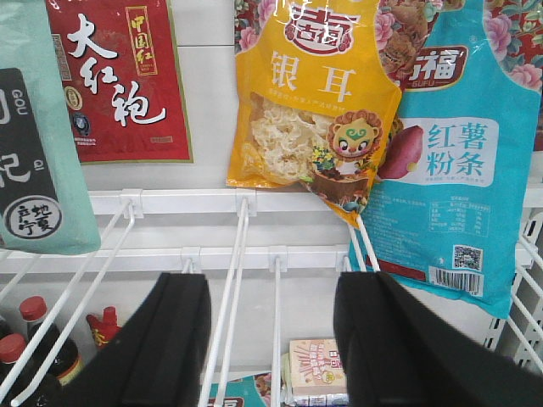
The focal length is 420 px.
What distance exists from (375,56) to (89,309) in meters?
0.563

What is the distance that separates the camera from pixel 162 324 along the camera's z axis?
0.284 feet

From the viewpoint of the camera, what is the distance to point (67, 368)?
0.618 m

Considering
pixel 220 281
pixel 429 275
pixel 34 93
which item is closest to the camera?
pixel 34 93

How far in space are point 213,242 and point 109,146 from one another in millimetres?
202

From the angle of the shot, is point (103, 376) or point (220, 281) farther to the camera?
point (220, 281)

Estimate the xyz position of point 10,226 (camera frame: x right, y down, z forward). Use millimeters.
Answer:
(-155, 18, 249)

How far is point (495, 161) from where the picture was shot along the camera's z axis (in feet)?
1.336

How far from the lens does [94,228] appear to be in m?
0.281

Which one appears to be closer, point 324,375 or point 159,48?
point 159,48

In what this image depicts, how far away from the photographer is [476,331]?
0.724 m

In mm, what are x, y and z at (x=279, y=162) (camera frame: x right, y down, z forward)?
(7, -37, 474)

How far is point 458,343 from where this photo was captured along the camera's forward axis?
7.4 centimetres

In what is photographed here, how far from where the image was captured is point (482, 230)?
441 millimetres

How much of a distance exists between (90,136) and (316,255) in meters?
0.327

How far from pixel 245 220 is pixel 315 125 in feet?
0.577

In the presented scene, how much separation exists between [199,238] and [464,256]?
0.343 m

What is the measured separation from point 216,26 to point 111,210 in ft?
0.884

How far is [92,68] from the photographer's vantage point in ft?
1.418

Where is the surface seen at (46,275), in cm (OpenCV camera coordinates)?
(-33.8, 11.8, 63.1)

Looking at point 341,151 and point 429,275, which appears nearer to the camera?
point 341,151

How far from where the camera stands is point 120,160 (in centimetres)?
49.1

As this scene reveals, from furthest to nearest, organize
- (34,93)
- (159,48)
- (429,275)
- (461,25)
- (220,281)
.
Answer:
(220,281) > (429,275) > (159,48) > (461,25) > (34,93)
